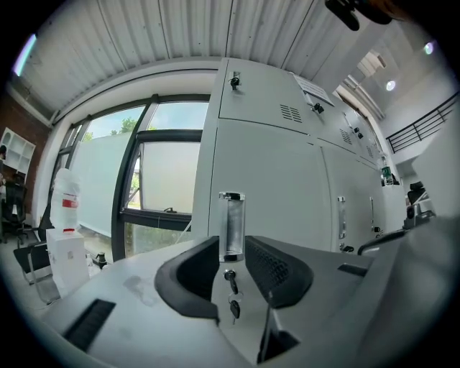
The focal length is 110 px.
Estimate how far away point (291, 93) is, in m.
0.302
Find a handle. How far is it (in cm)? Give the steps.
Pixel: (232, 224)
Edges: (219, 227), (244, 227)
Size in pixels = 244 - 219 = 25 px
True size ≈ 3.9 cm
Distance from the camera = focal length * true size / size in pixels = 110 * 3.9 / 25 = 17.2 cm
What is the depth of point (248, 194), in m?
0.188
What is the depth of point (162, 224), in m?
0.771
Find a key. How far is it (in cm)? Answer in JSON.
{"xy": [231, 277], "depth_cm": 13.3}
